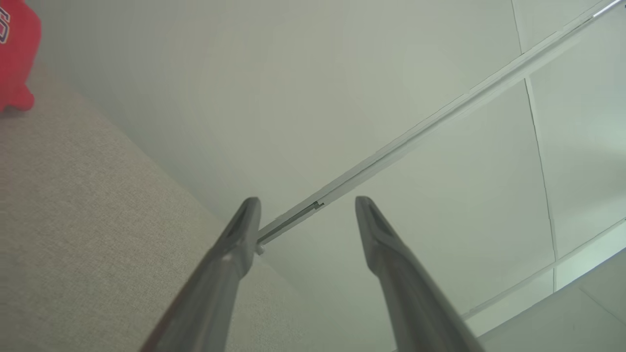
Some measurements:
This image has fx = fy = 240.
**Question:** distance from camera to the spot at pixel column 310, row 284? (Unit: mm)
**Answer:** 960 millimeters

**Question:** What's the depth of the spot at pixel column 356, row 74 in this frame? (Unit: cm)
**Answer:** 64.1 centimeters

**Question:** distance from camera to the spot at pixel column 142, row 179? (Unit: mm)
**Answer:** 336 millimeters

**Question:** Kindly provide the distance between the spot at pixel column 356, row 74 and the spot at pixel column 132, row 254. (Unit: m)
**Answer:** 0.623 meters

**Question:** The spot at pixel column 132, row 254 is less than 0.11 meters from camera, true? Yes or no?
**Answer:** No

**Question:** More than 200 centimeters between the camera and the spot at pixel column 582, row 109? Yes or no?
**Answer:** No

